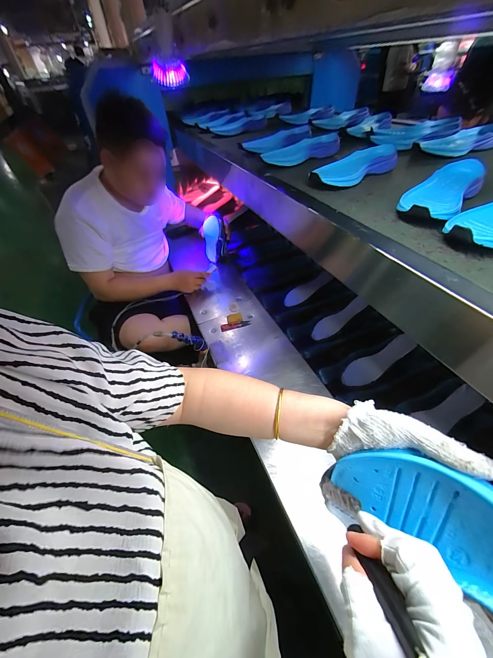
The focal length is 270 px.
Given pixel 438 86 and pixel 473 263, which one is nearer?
pixel 473 263

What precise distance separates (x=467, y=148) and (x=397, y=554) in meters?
0.95

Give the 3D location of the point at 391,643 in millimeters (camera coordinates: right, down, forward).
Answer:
(85, 184, 157)

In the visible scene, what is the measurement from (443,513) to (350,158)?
0.72 metres

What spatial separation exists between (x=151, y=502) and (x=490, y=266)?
1.555ft

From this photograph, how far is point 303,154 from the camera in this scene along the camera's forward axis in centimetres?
78.1

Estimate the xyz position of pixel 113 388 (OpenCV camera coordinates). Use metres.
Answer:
(-0.121, 0.054, 0.244)

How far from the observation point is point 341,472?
279 millimetres

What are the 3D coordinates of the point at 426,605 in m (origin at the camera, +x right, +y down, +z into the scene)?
(0.111, 0.170, 0.165)

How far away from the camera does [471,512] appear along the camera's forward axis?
21.6 cm

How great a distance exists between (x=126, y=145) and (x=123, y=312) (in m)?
0.57

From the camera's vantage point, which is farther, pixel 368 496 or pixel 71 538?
pixel 368 496

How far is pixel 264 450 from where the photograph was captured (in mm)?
608

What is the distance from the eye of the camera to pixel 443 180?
1.700ft

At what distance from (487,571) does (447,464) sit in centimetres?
7.6

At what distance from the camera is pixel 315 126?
106.4 centimetres

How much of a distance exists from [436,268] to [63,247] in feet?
3.39

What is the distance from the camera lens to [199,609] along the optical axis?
17.8cm

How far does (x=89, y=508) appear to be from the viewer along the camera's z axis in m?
0.18

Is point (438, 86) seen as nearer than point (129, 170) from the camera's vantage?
No

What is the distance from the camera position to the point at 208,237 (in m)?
1.10

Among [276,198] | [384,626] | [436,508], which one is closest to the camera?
[384,626]

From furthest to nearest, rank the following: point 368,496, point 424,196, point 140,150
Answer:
point 140,150 > point 424,196 > point 368,496
